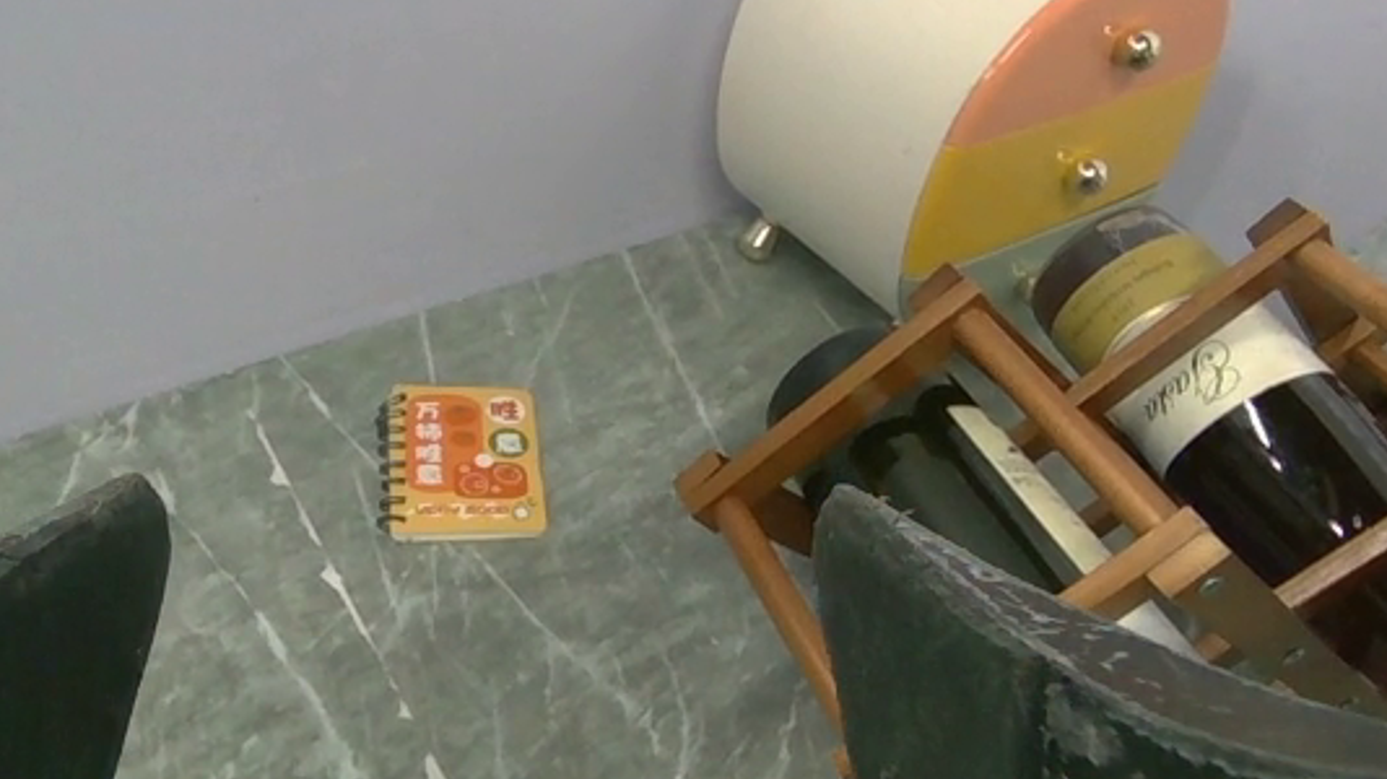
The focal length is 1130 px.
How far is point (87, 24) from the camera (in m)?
0.500
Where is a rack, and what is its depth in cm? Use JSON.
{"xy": [731, 481], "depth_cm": 39.2}
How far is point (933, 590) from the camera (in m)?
0.105
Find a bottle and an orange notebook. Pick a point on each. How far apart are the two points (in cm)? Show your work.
Bottle: at (1250, 429), depth ≈ 42.6 cm
Orange notebook: at (463, 445), depth ≈ 61.0 cm
Difference in the image plane ≈ 31.3 cm
Depth difference = 61.0 - 42.6 = 18.4 cm
Distance = sqrt(difference in the image plane^2 + depth difference^2) = sqrt(31.3^2 + 18.4^2) = 36.3 cm
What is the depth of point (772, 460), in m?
0.388
